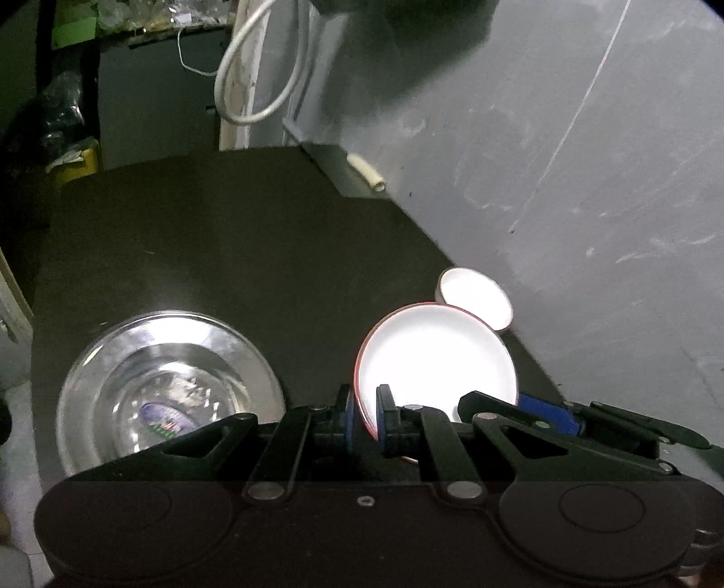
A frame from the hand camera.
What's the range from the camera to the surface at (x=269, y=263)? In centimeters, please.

approximately 33.2 cm

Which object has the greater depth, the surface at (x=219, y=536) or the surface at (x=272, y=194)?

the surface at (x=272, y=194)

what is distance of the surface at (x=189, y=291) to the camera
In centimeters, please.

approximately 28.1 cm

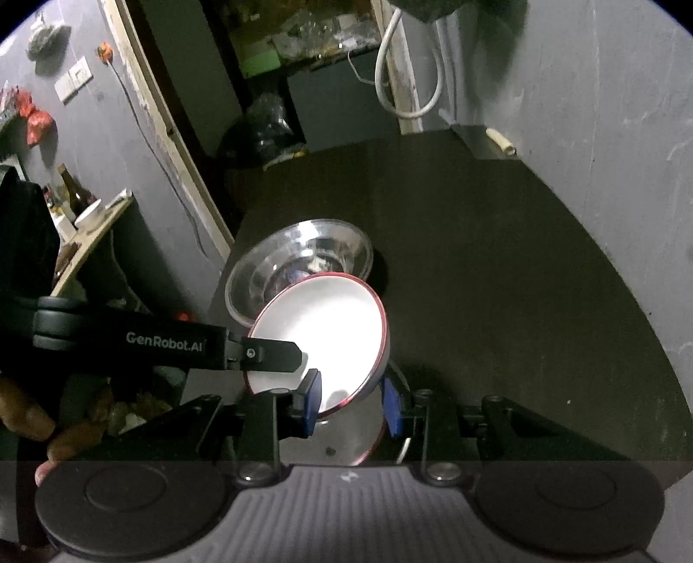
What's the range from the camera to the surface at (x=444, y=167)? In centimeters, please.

approximately 47.5 cm

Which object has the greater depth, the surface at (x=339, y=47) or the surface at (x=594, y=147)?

the surface at (x=339, y=47)

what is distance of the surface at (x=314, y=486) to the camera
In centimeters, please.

approximately 5.0 cm

